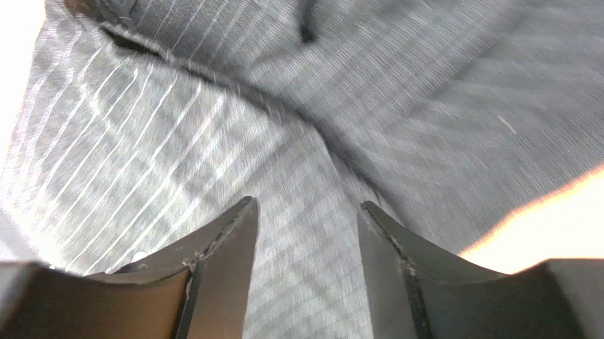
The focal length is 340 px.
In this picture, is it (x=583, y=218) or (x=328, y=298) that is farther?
(x=328, y=298)

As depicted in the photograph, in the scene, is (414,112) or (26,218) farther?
(26,218)

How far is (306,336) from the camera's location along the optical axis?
9.28 inches

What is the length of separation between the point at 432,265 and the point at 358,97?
115 millimetres

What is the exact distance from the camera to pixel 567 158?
0.16 m

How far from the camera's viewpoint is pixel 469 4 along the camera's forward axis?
15.3cm

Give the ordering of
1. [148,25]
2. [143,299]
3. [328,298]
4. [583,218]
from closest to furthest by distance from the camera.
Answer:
[143,299], [583,218], [148,25], [328,298]

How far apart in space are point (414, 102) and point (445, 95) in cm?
1.5

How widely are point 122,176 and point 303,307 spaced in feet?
0.46

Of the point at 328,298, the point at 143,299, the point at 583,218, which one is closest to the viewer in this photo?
the point at 143,299

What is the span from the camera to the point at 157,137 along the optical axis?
0.610 ft

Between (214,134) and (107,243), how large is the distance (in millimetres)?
110

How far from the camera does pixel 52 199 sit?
0.23m

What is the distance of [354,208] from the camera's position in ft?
0.63

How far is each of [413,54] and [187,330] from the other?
155mm

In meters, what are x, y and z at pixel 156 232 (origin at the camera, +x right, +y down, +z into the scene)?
(-0.091, 0.039, 0.212)

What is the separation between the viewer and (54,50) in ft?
0.61

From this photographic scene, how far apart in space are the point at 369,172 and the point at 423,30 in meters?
0.08

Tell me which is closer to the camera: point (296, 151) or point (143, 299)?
point (143, 299)

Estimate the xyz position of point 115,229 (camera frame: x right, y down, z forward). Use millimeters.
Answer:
(-118, 38, 214)

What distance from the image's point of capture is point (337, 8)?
6.62 inches

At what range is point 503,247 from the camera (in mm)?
182

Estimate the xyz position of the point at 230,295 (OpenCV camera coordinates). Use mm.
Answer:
(-22, 39, 106)
